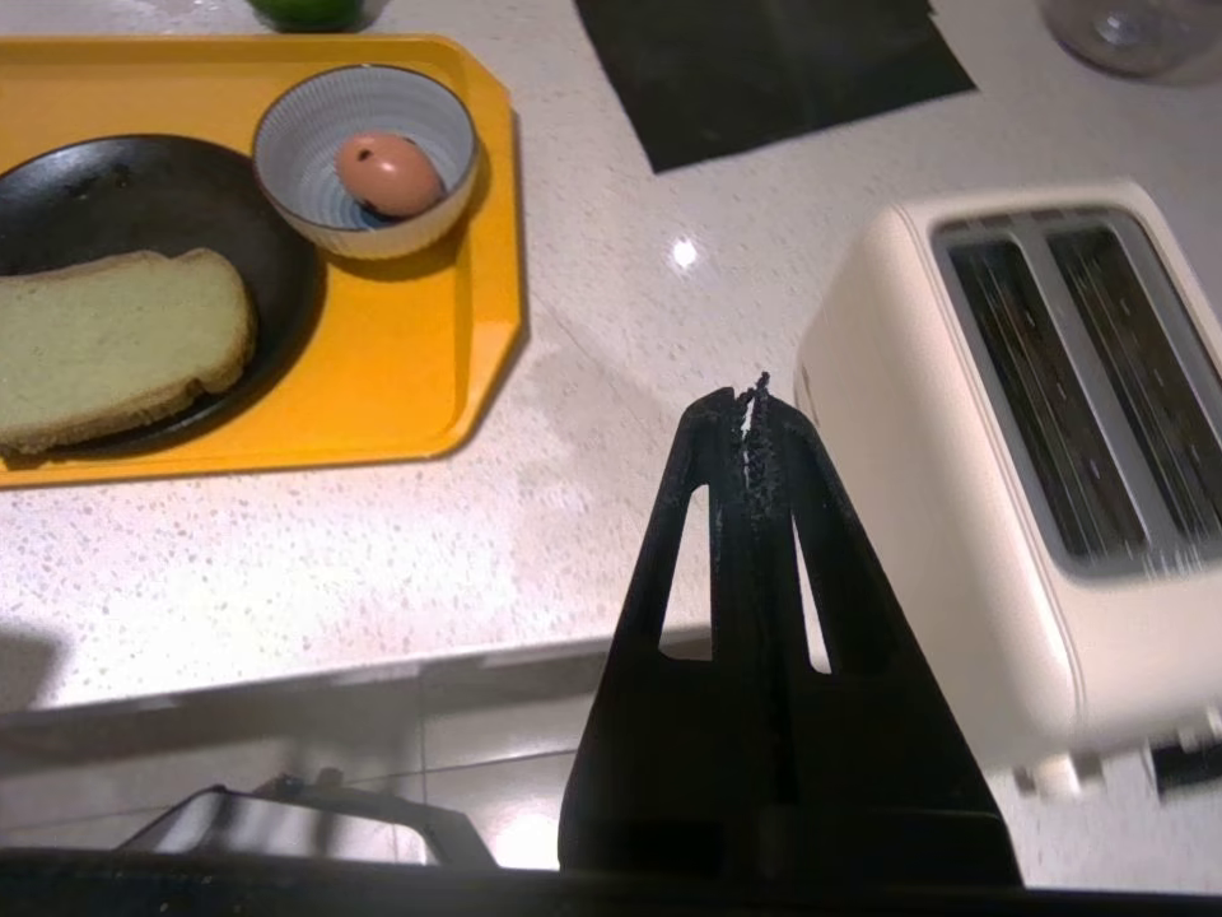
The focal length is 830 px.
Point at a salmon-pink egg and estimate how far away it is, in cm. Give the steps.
Pixel: (390, 172)
Opposite edges: (351, 137), (424, 210)
Size in the image = sqrt((424 - 351)^2 + (210 - 137)^2) = 103 px
Real size: about 5.3 cm
Depth = focal length * real size / size in the image = 830 * 5.3 / 103 = 42.7 cm
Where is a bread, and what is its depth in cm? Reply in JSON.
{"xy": [99, 347], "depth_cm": 40.9}
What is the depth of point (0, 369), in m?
0.395
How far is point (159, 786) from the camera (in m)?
1.128
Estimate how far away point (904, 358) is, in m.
0.316
